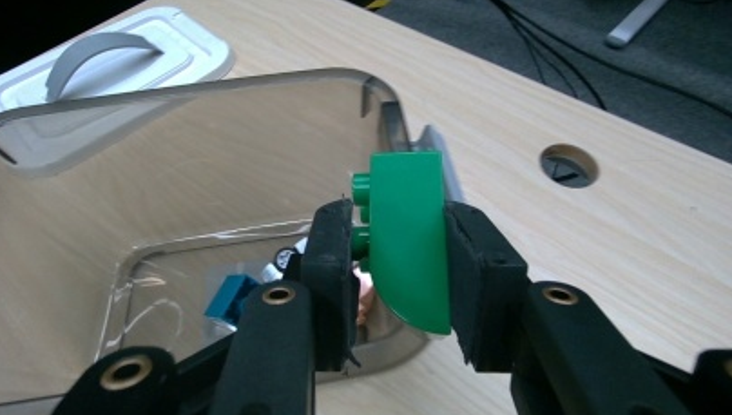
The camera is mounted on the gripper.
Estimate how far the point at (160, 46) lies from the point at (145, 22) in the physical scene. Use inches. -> I get 2.4 in.
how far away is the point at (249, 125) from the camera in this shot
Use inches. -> About 9.6 in from the camera.
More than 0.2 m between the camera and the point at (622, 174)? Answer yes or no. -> yes
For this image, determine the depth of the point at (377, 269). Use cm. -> The depth is 10.2 cm.
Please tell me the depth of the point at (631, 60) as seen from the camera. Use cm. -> It's about 138.2 cm away.
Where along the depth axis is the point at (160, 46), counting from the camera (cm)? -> 44.2 cm from the camera.
